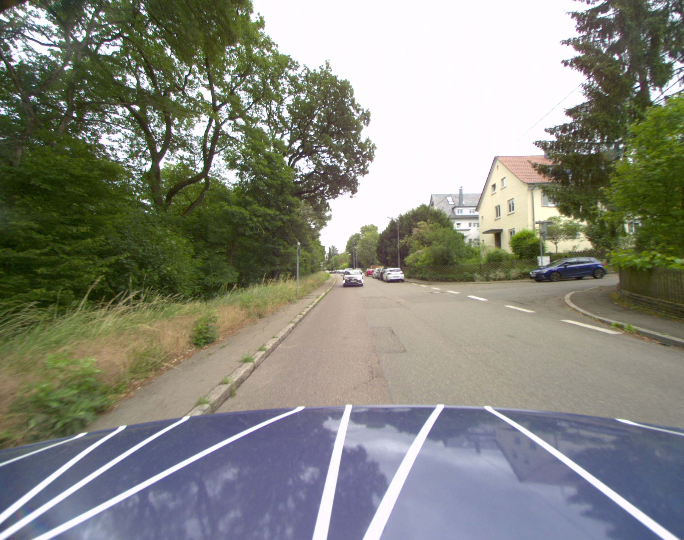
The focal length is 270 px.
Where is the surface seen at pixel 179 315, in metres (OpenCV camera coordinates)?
(-3.73, 1.04, 6.36)

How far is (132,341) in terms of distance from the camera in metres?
4.33

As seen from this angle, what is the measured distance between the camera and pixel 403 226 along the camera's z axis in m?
37.1

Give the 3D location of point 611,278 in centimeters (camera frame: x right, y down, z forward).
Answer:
(1620, 53, 1578)

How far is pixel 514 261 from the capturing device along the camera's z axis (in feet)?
65.2

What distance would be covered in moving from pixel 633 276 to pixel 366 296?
33.9 ft

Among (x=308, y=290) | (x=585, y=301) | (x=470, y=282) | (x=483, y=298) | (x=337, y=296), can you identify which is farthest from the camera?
(x=470, y=282)

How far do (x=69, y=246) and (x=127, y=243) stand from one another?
193 centimetres

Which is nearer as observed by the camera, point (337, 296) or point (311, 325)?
point (311, 325)

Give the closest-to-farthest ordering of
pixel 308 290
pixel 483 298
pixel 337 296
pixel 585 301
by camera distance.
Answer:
1. pixel 585 301
2. pixel 483 298
3. pixel 337 296
4. pixel 308 290

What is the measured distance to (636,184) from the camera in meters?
7.33

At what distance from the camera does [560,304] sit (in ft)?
31.3

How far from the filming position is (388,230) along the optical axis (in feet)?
129

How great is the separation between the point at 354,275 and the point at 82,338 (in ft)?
62.8

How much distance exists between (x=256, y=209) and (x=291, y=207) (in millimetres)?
3201

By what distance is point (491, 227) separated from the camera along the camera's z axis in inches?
1185

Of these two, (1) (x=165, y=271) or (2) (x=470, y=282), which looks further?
(2) (x=470, y=282)

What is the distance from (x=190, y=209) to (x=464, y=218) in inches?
1613

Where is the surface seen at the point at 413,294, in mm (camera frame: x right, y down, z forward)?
(4092, 1369, 15207)

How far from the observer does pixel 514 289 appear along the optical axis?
14.4m

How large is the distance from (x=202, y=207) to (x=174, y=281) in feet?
52.9

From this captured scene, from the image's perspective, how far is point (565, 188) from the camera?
11886mm
